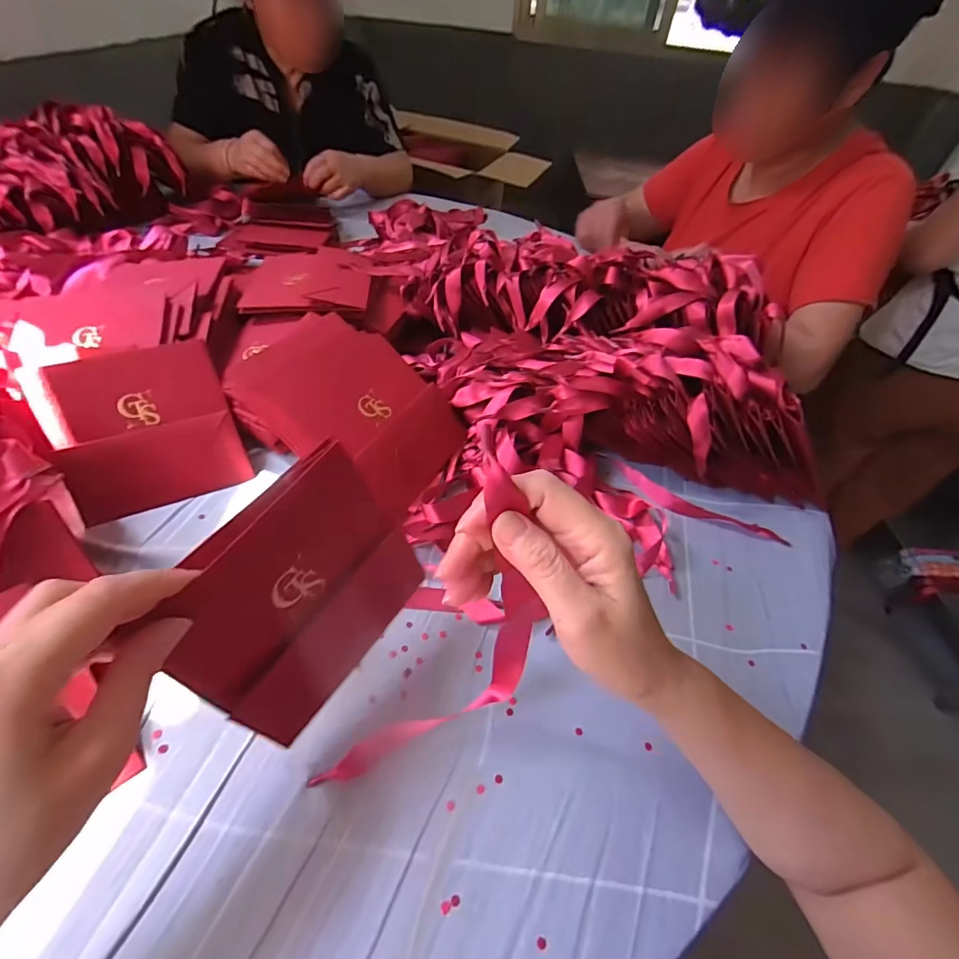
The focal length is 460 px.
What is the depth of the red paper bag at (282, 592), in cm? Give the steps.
Edges: (352, 461), (168, 676)
Actual span ≈ 17.1 cm
Span in pixels = √((352 − 168)² + (676 − 461)²) = 283 px
Distance from the camera = focal length × actual span / span in pixels = 460 × 17.1 / 283 = 27.8 cm
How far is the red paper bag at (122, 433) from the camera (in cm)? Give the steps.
Edges: (51, 457), (228, 405)
Actual span ≈ 16.5 cm
Span in pixels = √((228 − 51)² + (457 − 405)²) = 184 px
Distance from the camera = focal length × actual span / span in pixels = 460 × 16.5 / 184 = 41.2 cm
